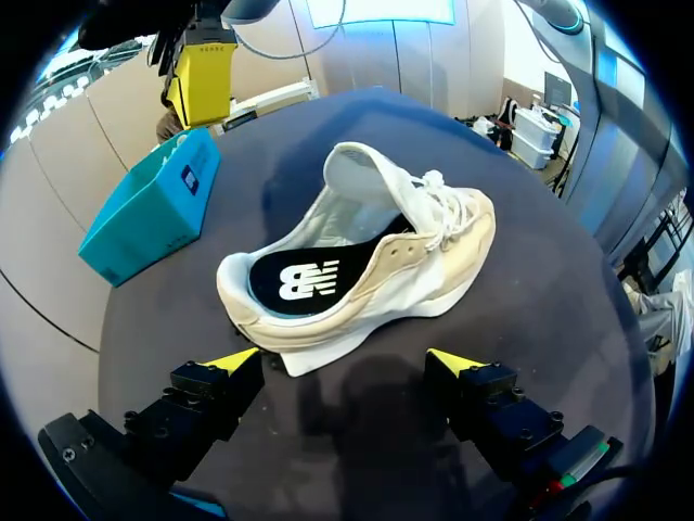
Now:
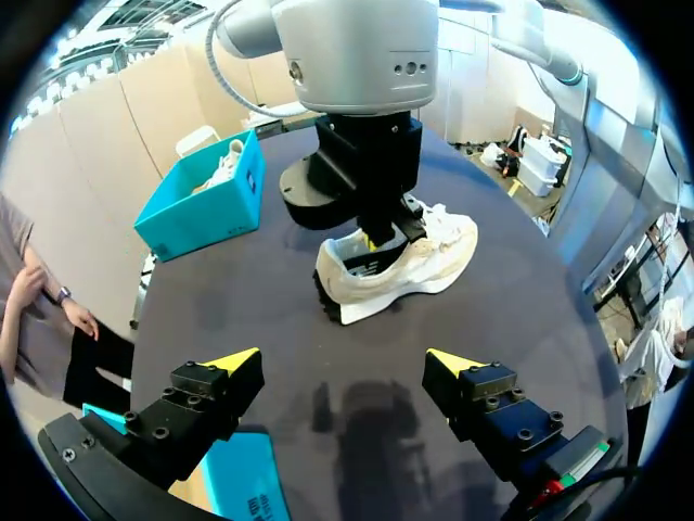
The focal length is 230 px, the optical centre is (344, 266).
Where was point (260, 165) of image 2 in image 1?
[212, 159]
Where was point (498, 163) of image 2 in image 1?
[490, 137]
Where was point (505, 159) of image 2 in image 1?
[497, 131]
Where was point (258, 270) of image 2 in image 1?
[195, 293]
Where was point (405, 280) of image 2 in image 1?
[381, 310]
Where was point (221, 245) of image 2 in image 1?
[164, 262]
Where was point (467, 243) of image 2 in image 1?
[483, 231]
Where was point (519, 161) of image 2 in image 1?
[512, 133]
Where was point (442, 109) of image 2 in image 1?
[426, 86]
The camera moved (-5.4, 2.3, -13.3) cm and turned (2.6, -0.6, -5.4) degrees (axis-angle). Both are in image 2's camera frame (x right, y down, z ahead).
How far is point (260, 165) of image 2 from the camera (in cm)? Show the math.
Match in image 1: (212, 159)
Lens distortion: too large to triangulate
Estimated depth ≈ 61.9 cm
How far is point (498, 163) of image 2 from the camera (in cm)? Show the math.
Match in image 1: (490, 137)
Lens distortion: too large to triangulate
Estimated depth ≈ 185.2 cm
